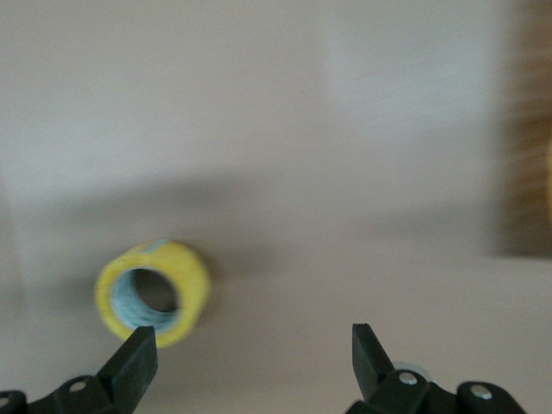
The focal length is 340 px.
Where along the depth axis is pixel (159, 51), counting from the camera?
13.6 in.
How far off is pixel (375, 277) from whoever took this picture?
15.1 in.
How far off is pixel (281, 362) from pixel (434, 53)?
15.3 in.
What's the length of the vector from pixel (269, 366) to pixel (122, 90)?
14.3 in.
